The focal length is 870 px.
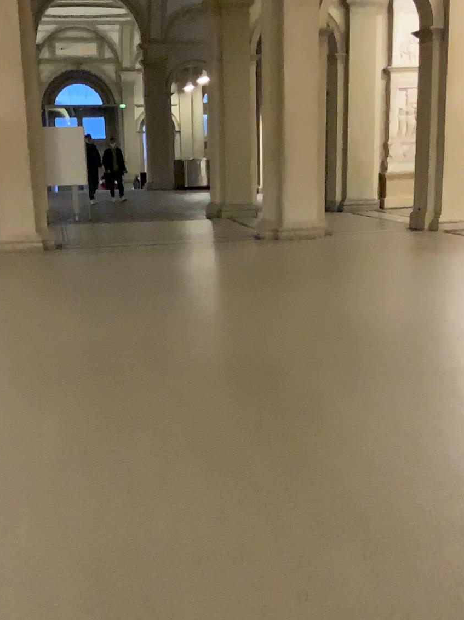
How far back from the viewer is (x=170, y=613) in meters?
2.79

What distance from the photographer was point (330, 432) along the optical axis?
4.58 meters

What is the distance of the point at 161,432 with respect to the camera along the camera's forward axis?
4.65 meters

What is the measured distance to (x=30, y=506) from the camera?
366 centimetres

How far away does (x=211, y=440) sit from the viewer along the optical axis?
451 centimetres

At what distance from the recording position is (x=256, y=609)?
282 cm

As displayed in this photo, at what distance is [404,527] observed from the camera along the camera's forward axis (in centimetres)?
342

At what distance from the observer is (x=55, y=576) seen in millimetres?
3036
